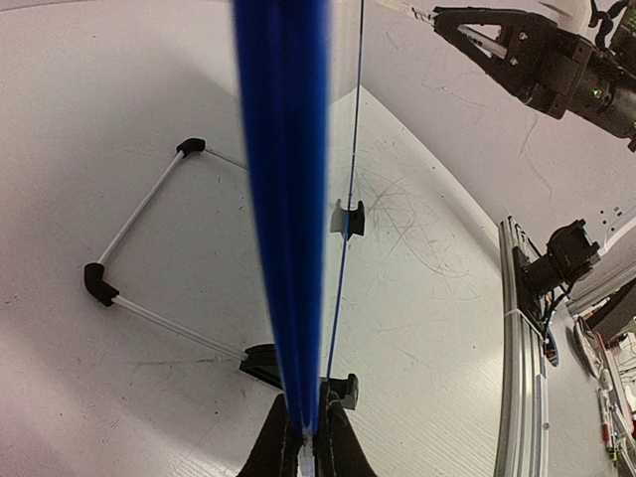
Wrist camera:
larger camera distance the point at x=468, y=411 or the point at x=406, y=87 = The point at x=406, y=87
closer to camera (the point at x=238, y=271 vs the point at x=488, y=92) = The point at x=238, y=271
the point at x=437, y=58/the point at x=126, y=117 farther from lens = The point at x=437, y=58
sensor-to-point at x=342, y=59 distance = 65.6 cm
d(the point at x=238, y=271, the point at x=437, y=58) = 59.5 cm
